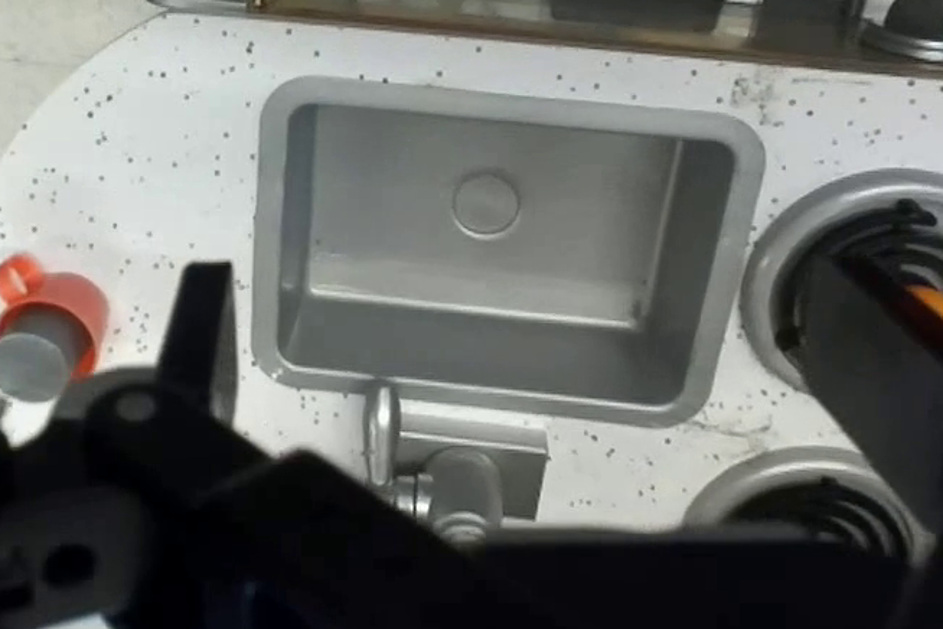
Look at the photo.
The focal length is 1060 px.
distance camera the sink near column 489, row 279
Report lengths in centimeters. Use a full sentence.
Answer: The range from the camera to the sink near column 489, row 279 is 63.5 centimeters.
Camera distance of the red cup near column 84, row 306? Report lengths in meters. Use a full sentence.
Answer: In this image, the depth of the red cup near column 84, row 306 is roughly 0.567 meters.
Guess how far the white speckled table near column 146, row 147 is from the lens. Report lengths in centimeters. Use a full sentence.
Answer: Seen from the camera, the white speckled table near column 146, row 147 lies at a depth of 55.2 centimeters.
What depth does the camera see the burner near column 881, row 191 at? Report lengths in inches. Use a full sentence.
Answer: The distance between the lens and the burner near column 881, row 191 is 20.4 inches.
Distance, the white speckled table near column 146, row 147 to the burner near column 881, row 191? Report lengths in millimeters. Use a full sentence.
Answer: The distance separating the white speckled table near column 146, row 147 and the burner near column 881, row 191 is roughly 368 millimeters.
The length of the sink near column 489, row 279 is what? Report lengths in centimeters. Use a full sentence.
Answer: Measured end to end, the sink near column 489, row 279 is approximately 25.5 centimeters.
